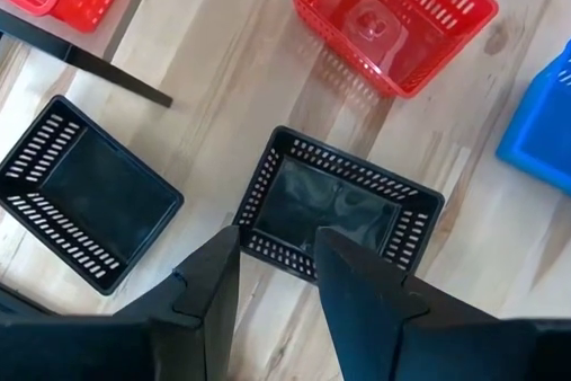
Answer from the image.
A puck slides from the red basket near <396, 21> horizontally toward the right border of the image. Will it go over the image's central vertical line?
No
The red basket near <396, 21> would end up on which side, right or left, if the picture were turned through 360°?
Right
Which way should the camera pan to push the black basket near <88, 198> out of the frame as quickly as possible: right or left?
Right
